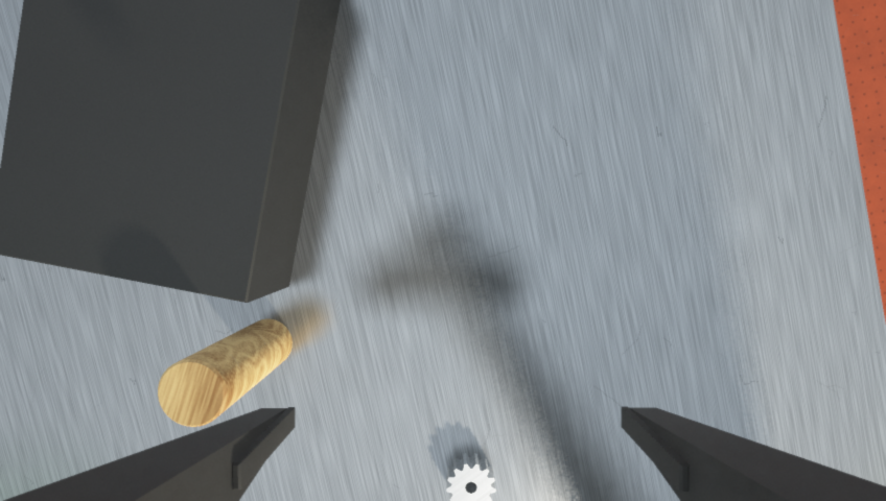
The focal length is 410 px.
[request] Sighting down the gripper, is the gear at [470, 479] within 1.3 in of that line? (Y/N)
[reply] N.
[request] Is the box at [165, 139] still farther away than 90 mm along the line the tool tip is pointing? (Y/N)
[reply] N.
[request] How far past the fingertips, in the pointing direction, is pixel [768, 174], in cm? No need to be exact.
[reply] 10 cm.
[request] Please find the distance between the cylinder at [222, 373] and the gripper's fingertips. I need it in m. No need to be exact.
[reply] 0.09 m.
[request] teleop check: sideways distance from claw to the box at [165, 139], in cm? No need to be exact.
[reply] Left by 12 cm.
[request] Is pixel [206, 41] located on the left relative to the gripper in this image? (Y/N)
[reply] Y.
